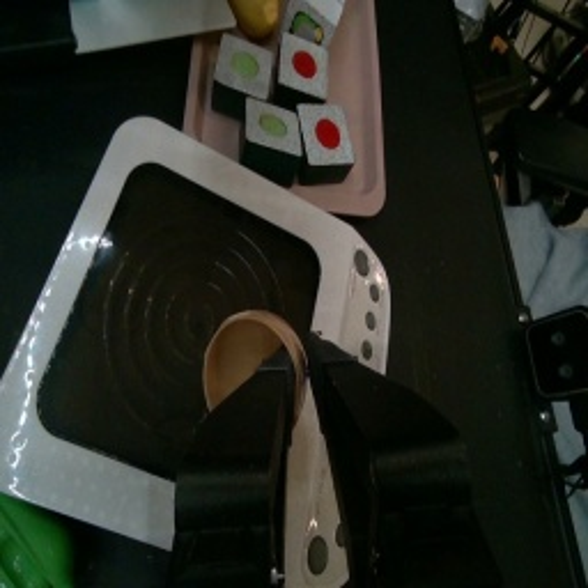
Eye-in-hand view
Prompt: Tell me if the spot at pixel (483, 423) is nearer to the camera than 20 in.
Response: Yes.

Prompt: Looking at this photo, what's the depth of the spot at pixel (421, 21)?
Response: 14.2 in.

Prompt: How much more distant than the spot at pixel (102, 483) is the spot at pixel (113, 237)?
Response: 1.1 in.

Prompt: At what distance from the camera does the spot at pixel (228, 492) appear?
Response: 2.8 in.

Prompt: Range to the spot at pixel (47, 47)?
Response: 8.5 in.

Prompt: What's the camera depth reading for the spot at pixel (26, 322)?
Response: 7.3 in.

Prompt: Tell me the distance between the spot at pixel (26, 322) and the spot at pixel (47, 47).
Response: 5.1 in.

